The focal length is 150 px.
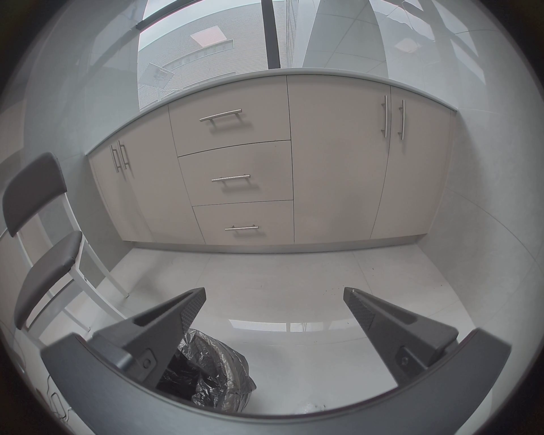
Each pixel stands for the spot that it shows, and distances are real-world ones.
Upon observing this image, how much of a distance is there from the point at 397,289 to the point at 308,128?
2.474 feet

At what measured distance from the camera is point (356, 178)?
0.498 metres

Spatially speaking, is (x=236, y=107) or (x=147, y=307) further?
(x=147, y=307)

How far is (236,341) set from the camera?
407 mm

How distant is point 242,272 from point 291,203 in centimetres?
41.5

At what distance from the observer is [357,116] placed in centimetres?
38.9

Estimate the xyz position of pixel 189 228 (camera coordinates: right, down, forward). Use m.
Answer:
(-0.415, 0.050, 0.680)

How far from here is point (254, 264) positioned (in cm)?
73.8

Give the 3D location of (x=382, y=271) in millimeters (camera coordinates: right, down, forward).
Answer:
(538, 259, 587)

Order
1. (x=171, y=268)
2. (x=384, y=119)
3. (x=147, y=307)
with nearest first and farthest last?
(x=384, y=119) < (x=147, y=307) < (x=171, y=268)

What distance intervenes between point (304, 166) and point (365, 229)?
407 mm

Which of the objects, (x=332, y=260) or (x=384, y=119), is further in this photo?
(x=332, y=260)

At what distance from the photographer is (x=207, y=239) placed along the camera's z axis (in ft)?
2.317

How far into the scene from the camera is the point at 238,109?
41.2 cm

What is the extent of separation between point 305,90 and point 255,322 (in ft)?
2.677

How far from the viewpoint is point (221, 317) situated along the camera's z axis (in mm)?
489

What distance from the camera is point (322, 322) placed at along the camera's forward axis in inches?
17.44

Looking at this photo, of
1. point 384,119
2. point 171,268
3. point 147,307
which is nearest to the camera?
point 384,119

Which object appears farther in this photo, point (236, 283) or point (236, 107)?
point (236, 283)

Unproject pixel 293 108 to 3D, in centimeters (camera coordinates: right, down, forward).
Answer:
(7.0, -35.4, 40.1)

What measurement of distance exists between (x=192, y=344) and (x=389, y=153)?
80.7 cm

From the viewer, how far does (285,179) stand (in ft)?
1.728

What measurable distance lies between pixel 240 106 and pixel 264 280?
0.700 m
